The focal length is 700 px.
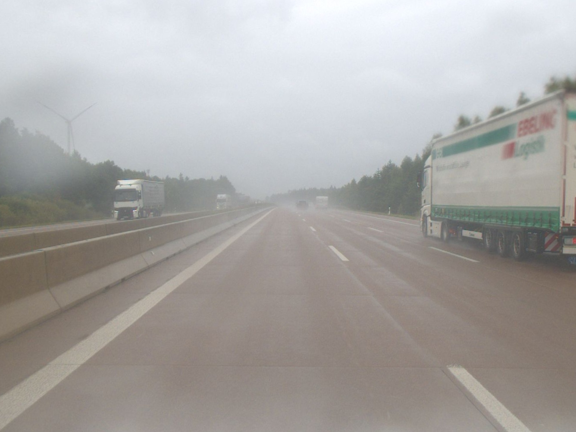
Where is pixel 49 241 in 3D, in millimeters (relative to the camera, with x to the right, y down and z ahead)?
(-5450, 555, 16109)

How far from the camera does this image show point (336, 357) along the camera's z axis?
6.93 m

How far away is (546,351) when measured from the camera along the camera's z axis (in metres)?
7.25

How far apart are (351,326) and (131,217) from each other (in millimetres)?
66349

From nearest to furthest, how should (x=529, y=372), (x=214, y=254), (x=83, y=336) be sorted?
(x=529, y=372) → (x=83, y=336) → (x=214, y=254)

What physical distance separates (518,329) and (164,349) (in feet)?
14.0

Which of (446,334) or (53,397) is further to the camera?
(446,334)

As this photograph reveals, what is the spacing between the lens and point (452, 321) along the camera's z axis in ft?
29.3

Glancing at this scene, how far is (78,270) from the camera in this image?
1062cm

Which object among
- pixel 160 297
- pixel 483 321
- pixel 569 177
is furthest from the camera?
pixel 569 177

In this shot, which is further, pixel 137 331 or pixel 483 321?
pixel 483 321

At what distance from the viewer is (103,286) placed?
1122 cm

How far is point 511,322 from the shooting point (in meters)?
9.21

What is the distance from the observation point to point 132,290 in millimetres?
11953

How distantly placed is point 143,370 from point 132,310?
3.30 meters

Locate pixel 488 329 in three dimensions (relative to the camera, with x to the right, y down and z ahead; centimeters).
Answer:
(245, 132, 848)

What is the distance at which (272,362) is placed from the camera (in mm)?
6693

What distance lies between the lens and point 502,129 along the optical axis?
66.4 ft

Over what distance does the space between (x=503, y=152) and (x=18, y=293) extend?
50.3ft

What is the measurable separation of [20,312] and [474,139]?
59.4 feet

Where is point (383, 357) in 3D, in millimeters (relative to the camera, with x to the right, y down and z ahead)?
(956, 1342, 6967)

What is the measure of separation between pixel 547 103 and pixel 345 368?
1029 centimetres

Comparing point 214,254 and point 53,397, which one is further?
point 214,254
